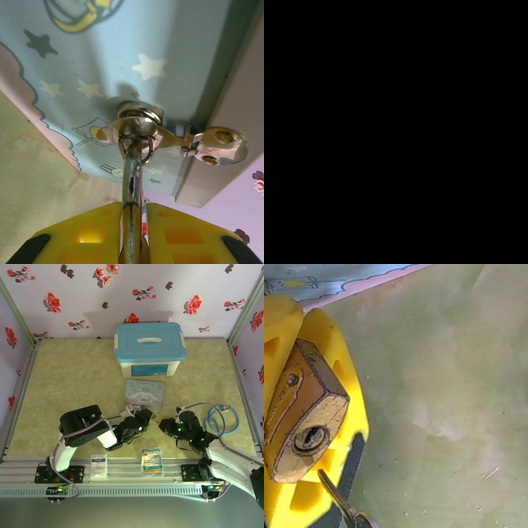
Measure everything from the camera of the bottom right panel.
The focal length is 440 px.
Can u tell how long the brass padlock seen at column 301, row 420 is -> ~3.3 cm.
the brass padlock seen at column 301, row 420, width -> ~1.9 cm.
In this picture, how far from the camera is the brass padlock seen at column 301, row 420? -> ~10.3 cm.
